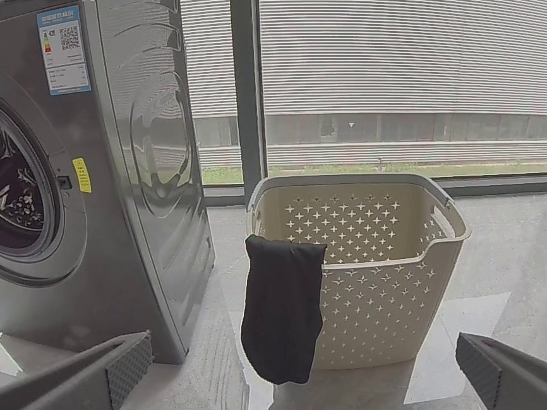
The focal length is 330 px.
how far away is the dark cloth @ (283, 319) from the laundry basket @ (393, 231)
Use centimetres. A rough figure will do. It comes to 38 centimetres.
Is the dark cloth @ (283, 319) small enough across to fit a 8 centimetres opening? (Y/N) N.
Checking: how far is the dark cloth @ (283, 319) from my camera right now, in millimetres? Approximately 474 millimetres.
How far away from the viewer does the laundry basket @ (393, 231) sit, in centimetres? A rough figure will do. Close to 75 centimetres.
